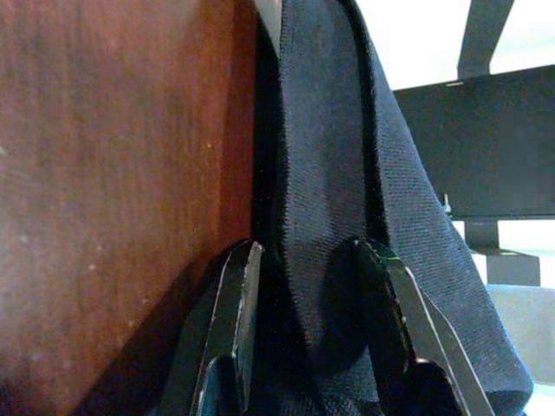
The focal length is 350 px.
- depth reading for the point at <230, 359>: 7 cm
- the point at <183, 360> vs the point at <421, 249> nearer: The point at <183, 360>
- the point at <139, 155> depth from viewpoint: 8 cm
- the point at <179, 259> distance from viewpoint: 9 cm
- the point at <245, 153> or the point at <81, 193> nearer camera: The point at <81, 193>
